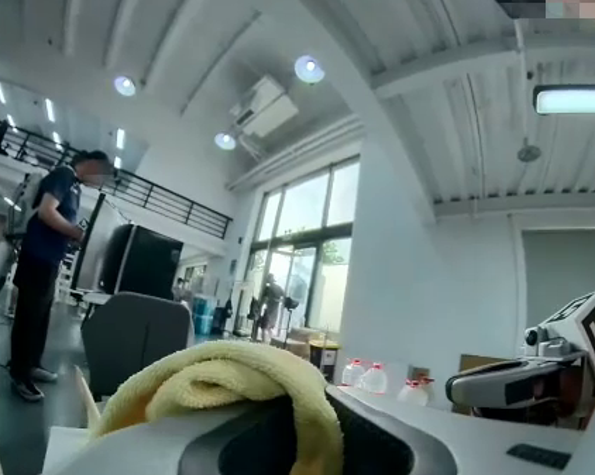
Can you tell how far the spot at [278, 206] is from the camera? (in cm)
583.0 centimetres
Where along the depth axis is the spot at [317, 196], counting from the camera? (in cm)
497.9 centimetres
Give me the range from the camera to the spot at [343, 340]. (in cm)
292.9 centimetres
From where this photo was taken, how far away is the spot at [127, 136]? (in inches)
181.2 inches
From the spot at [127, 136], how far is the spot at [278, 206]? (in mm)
4413 millimetres
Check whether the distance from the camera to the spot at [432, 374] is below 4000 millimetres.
yes
